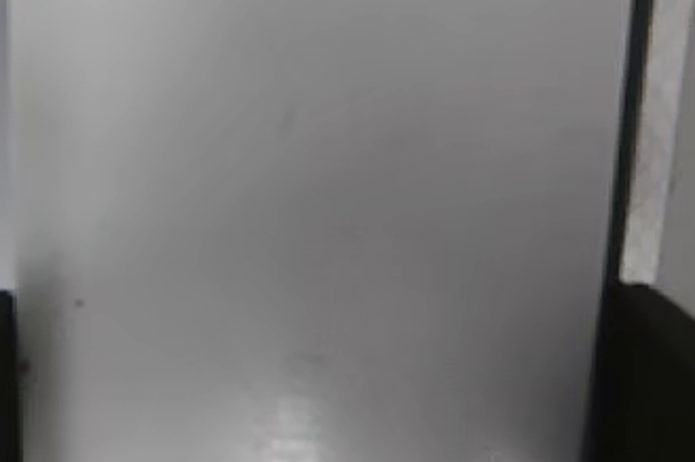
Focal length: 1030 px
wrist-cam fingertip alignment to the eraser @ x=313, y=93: Right 0 centimeters and up 3 centimeters
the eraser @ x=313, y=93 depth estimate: 10 centimeters
